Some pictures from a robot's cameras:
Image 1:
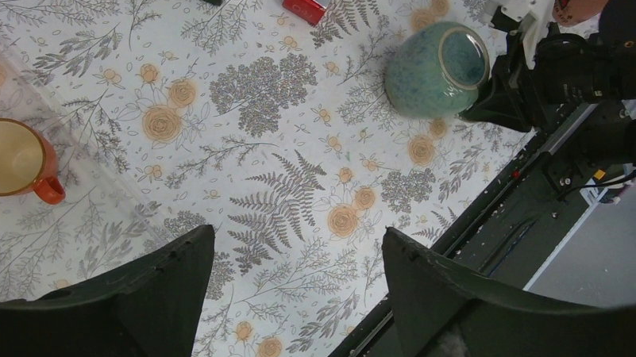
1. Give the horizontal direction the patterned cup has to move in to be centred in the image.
left
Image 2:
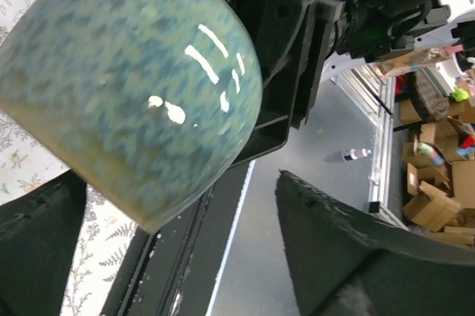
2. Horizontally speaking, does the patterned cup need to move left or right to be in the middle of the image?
right
